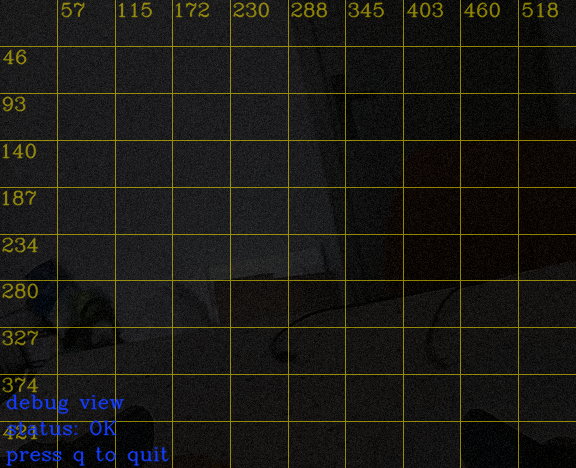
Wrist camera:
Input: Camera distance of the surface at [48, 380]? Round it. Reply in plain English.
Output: I'd estimate 22 inches.
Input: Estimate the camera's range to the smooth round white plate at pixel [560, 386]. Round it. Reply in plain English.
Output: The depth is 11 inches.
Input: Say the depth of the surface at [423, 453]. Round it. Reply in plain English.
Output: Looks like 10 inches.
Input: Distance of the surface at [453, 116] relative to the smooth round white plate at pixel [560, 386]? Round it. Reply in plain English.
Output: Roughly 60 inches.
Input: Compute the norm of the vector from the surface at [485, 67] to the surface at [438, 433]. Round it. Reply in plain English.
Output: Close to 64 inches.
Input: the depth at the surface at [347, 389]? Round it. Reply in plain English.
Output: The surface at [347, 389] sits about 15 inches away.
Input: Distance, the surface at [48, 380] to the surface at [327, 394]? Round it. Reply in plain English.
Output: roughly 15 inches
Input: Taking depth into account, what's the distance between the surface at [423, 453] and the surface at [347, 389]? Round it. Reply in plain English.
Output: Just about 5 inches.
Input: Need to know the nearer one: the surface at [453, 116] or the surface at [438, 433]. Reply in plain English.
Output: The surface at [438, 433] is closer.
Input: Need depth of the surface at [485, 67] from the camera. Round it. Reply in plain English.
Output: 62 inches or so.
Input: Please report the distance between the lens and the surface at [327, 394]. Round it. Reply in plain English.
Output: I'd estimate 15 inches.
